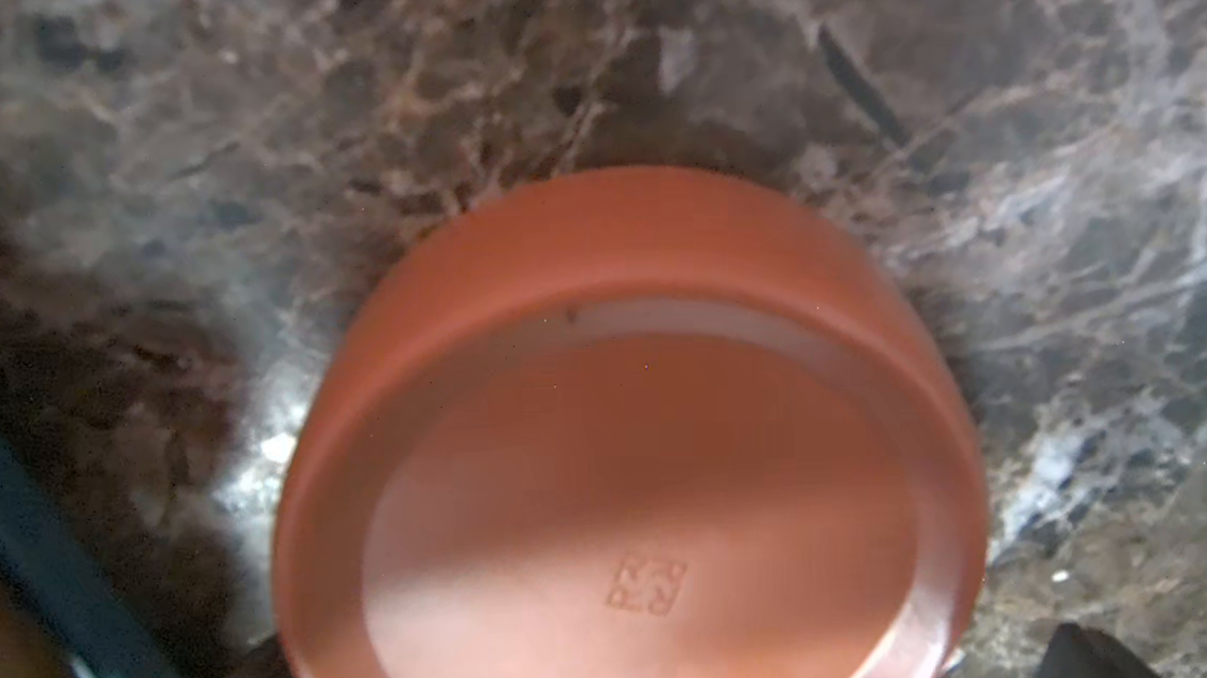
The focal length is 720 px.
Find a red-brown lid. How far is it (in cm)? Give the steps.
Location: (633, 543)
Edges: (316, 404), (965, 620)
Size in pixels = √((965 - 316)² + (620 - 404)²) = 684 px
True size ≈ 7.4 cm
Distance from the camera = focal length × true size / size in pixels = 720 × 7.4 / 684 = 7.8 cm
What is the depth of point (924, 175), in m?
0.086
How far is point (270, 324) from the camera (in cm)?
8.4
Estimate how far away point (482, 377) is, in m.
0.066
